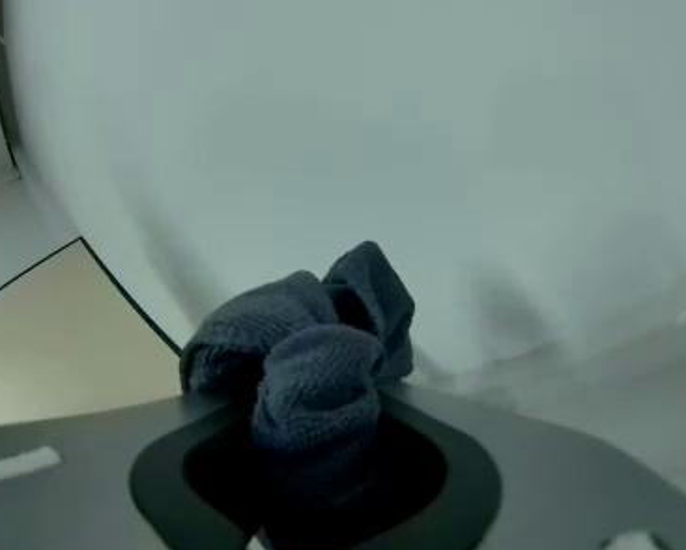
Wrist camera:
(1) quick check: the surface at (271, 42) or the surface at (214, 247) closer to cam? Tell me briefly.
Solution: The surface at (271, 42), it seems.
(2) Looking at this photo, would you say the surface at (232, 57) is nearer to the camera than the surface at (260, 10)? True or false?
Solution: False.
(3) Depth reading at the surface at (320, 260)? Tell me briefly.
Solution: 12.0 inches, roughly.
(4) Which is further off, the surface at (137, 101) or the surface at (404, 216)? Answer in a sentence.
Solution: The surface at (137, 101), it's more distant.
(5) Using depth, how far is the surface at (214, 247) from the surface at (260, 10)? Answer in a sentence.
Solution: It comes to 12.2 inches.
